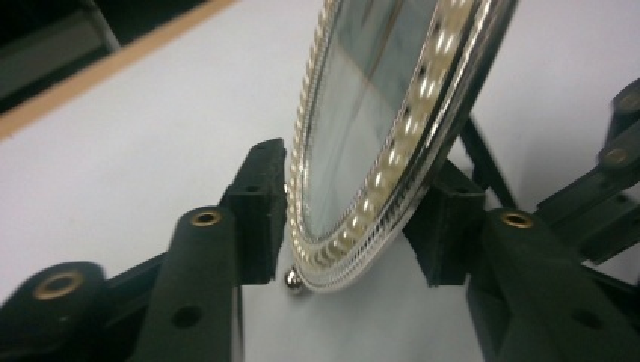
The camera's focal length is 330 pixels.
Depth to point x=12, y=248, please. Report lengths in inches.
7.8 inches.
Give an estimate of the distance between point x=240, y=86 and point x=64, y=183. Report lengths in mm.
157 millimetres.
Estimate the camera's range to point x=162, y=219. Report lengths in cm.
20.0 centimetres.
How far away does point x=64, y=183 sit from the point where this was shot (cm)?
23.4 centimetres.
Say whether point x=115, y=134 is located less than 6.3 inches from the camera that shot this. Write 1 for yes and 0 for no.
0
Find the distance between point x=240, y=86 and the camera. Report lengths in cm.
30.0 centimetres.
